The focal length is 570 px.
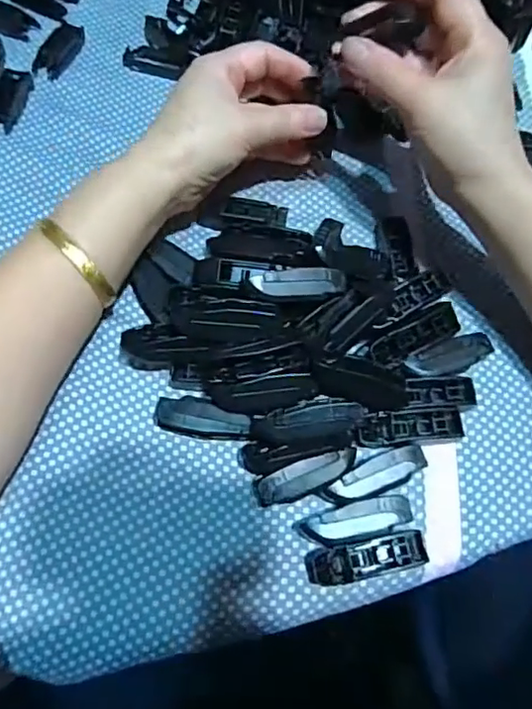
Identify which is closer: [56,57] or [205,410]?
[205,410]

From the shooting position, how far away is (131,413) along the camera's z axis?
31.5 cm

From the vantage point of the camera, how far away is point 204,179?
0.305 meters

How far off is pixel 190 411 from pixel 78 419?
6.1 cm

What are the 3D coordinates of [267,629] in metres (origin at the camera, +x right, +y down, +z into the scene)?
(0.001, 0.132, 0.286)

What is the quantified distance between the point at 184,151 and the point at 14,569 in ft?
0.737

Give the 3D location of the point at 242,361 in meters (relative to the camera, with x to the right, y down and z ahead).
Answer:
(-0.012, 0.003, 0.302)

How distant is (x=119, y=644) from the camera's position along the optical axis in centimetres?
28.0

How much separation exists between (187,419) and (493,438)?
0.169 meters

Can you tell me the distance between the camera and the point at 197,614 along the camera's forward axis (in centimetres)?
28.2

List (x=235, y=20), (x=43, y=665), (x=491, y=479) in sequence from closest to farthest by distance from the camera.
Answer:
(x=43, y=665) < (x=491, y=479) < (x=235, y=20)

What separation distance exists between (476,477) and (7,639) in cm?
24.5

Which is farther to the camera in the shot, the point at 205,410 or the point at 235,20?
the point at 235,20

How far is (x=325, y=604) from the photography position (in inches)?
11.41

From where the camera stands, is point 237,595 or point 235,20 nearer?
point 237,595

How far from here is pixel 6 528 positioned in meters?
0.293

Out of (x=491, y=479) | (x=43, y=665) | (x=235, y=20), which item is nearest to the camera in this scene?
(x=43, y=665)

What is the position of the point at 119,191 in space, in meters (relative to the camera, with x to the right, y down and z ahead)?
(-0.074, -0.083, 0.286)

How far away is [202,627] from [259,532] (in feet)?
0.163

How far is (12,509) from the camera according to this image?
296 mm

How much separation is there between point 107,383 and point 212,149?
0.140 meters

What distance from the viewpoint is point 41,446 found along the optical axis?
1.009 ft

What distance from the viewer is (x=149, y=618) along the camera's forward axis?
0.281 m
